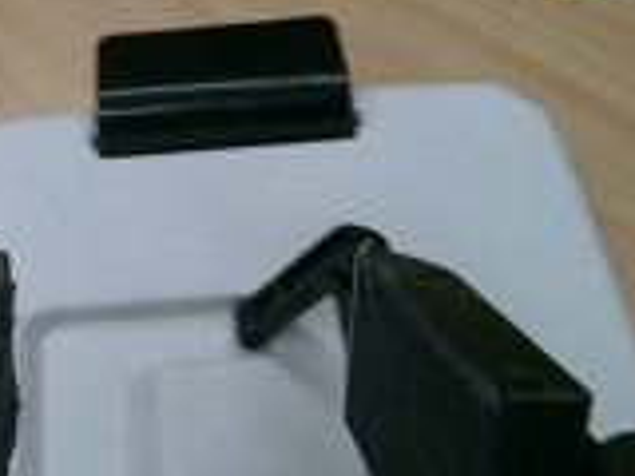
> camera to the point at [287, 172] longer than camera to the point at [37, 410]?
yep
> camera to the point at [581, 474] longer than camera to the lid at [208, 200]?
nope
> camera to the point at [156, 426] longer than camera to the point at [303, 61]?
nope
